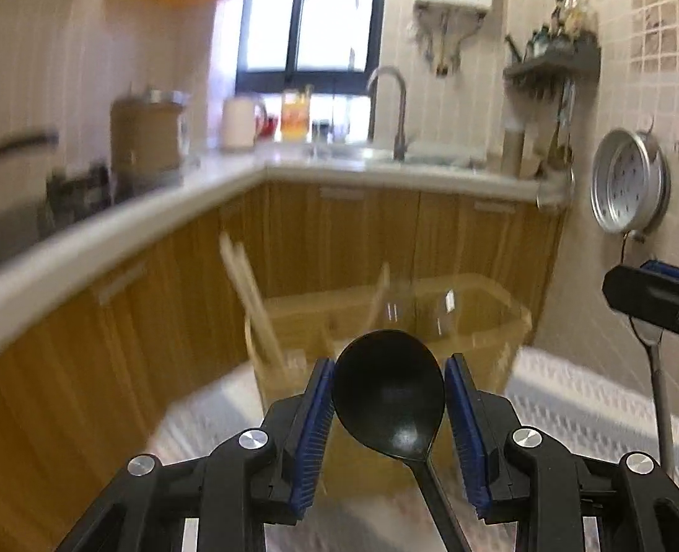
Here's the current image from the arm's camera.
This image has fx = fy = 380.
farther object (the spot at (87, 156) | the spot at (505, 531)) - the spot at (87, 156)
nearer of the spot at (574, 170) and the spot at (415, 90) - the spot at (574, 170)
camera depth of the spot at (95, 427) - 19.5 in
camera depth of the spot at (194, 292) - 33.9 in
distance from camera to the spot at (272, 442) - 3.1 in
